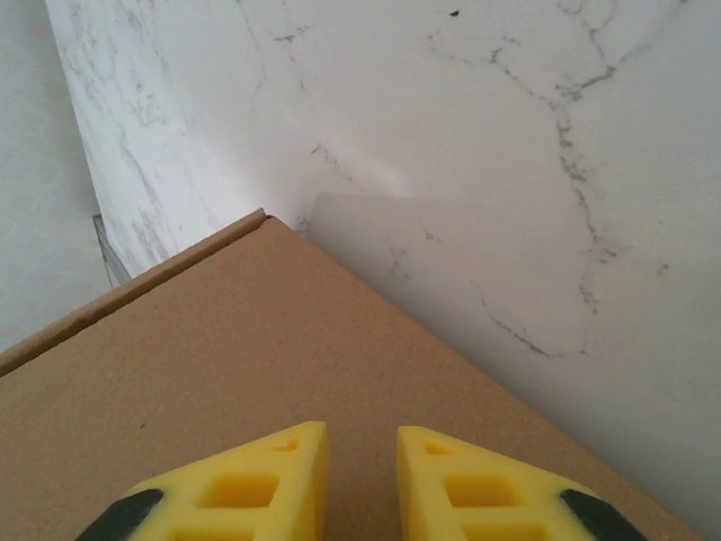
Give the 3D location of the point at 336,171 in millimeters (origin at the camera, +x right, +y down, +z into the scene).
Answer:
(-9, -36, 158)

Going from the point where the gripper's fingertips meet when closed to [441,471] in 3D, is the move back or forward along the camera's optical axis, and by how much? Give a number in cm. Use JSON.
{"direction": "back", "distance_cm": 2.4}

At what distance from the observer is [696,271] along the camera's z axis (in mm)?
82

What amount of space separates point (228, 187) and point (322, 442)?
0.18m

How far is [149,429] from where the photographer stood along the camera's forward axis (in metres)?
0.11

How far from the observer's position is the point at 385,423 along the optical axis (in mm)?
107

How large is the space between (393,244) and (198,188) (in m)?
0.17

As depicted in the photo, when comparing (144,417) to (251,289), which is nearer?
(144,417)

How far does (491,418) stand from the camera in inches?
4.22

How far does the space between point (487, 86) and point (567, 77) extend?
19 millimetres

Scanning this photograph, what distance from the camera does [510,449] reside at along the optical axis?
0.10 m

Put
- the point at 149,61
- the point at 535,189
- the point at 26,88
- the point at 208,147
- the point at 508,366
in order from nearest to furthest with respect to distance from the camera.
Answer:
the point at 535,189, the point at 508,366, the point at 208,147, the point at 149,61, the point at 26,88

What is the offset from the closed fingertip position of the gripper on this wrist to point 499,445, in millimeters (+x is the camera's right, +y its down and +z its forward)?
(32, 4, 9)

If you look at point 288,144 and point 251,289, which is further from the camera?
point 288,144

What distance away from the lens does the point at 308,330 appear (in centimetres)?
13.0

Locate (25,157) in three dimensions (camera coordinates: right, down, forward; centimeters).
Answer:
(-41.4, -14.5, 54.3)

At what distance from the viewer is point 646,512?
0.312 feet

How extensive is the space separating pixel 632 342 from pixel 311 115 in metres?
0.12

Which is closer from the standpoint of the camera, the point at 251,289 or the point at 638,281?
the point at 638,281

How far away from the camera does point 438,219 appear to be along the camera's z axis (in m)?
0.13

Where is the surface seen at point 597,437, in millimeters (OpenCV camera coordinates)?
(59, 41, 109)

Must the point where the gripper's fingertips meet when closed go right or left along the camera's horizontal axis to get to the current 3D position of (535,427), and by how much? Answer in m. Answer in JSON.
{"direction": "right", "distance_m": 0.042}

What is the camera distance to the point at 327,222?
0.17 m

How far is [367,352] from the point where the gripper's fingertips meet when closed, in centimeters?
3.3

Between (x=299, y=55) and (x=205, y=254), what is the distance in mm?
77

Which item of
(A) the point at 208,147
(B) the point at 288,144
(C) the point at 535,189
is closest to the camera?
(C) the point at 535,189

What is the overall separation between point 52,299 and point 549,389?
756mm
